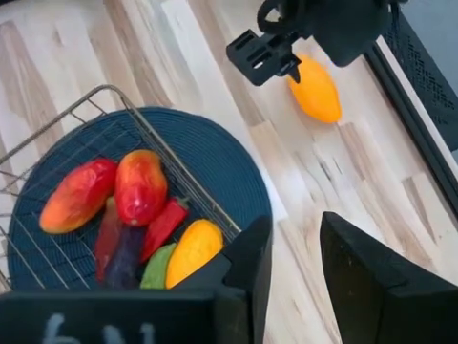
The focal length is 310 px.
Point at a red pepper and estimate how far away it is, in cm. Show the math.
Pixel: (175, 211)
Opposite edges: (142, 250), (186, 197)
Apparent size = √((186 - 142)² + (250 - 197)²) = 69 px
Real size ≈ 9.2 cm
Distance = focal length × real size / apparent size = 310 × 9.2 / 69 = 41.3 cm
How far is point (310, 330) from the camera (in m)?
0.426
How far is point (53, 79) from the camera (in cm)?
49.8
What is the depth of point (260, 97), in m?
0.496
